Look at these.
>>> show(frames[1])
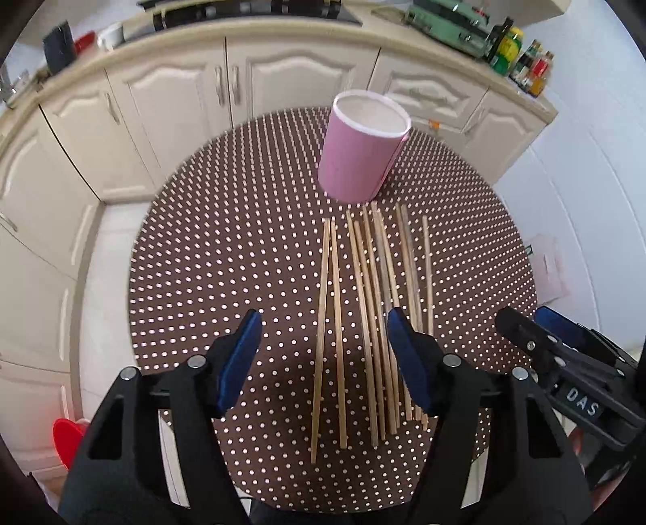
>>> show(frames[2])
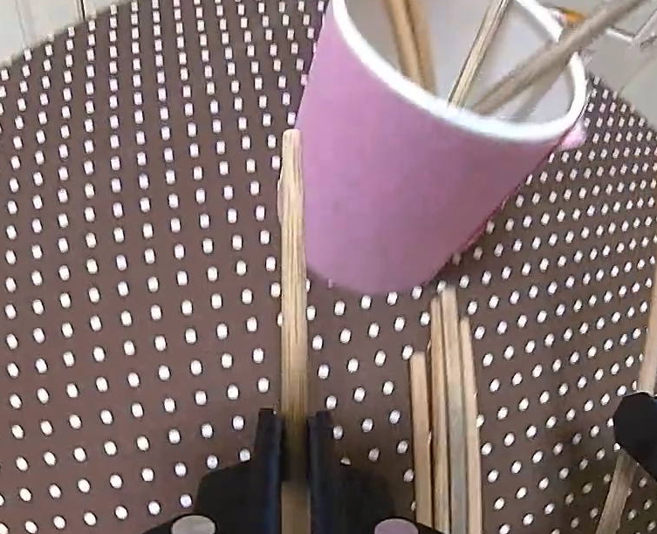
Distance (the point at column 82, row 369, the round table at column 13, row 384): 2.8 centimeters
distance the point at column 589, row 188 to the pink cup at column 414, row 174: 17.9 centimeters
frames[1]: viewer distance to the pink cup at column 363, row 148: 21.4 centimeters
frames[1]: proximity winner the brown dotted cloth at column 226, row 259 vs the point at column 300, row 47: the brown dotted cloth at column 226, row 259
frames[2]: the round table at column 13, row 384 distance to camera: 17.1 centimeters
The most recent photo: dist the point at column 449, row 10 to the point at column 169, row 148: 13.1 centimeters
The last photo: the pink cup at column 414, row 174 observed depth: 14.5 centimeters
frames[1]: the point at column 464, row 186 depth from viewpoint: 34.7 centimeters
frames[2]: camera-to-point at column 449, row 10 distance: 16.8 centimeters
